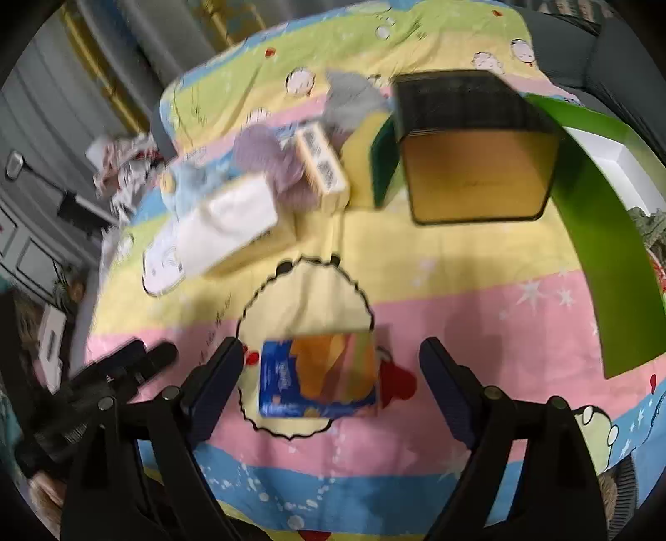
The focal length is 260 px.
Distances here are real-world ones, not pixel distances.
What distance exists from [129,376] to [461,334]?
0.209 m

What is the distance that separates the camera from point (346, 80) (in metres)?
0.248

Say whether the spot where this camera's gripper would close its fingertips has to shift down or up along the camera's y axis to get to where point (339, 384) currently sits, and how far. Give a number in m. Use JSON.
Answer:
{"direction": "down", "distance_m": 0.025}

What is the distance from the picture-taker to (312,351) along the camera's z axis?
0.472 feet

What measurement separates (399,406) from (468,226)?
5.90 inches

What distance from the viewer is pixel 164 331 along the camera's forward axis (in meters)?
0.244

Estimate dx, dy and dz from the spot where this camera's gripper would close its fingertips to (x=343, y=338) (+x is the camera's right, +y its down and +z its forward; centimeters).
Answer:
(0.4, 0.2, 1.6)

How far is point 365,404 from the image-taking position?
0.122m

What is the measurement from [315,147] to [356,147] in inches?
1.40

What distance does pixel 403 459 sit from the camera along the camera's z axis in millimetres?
120

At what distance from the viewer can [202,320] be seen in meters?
0.232

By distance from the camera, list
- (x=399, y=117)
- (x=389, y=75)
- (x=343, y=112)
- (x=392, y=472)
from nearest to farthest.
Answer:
(x=392, y=472), (x=399, y=117), (x=343, y=112), (x=389, y=75)

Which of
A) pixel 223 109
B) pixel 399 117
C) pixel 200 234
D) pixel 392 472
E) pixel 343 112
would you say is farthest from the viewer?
pixel 223 109

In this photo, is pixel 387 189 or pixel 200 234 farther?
pixel 387 189

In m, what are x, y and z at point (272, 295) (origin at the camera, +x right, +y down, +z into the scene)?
(-0.053, 0.020, 0.218)

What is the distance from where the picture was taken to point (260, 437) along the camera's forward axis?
149 mm

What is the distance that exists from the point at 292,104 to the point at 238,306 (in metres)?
0.473

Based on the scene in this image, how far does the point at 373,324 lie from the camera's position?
6.91 inches

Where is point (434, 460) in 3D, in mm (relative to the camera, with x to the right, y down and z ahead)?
(60, 113, 113)

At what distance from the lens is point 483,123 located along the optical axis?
0.397 feet

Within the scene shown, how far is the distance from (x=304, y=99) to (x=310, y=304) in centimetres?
49.2

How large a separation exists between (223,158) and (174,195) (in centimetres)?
18.1

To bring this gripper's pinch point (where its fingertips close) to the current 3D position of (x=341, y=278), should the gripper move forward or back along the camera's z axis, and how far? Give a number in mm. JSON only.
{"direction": "forward", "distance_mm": 75}

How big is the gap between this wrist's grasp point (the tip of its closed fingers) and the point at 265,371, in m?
0.052

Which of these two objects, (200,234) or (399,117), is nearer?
(399,117)

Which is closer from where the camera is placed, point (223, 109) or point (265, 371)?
point (265, 371)

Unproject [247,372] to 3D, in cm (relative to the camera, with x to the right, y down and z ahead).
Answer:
(-6.8, 8.0, 18.3)
